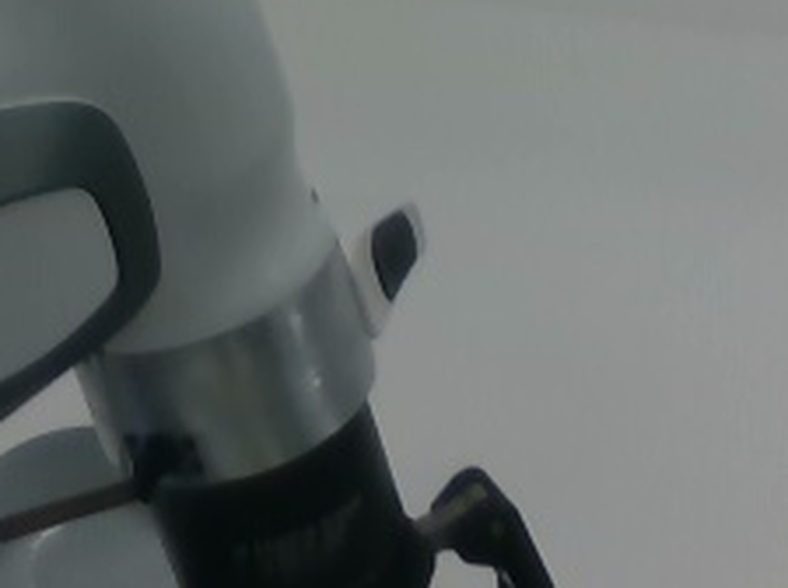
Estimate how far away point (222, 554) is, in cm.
62.9
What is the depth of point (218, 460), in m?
0.604
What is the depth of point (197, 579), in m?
0.642
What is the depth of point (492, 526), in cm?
66.8
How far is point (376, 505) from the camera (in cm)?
63.6
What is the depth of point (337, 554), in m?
0.628
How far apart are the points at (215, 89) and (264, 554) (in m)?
0.149
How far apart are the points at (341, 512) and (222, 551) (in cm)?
3.7
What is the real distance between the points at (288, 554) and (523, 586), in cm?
9.9
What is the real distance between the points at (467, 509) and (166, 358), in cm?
14.1
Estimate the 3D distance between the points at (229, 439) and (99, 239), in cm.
8.9
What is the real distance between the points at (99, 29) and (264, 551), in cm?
17.4
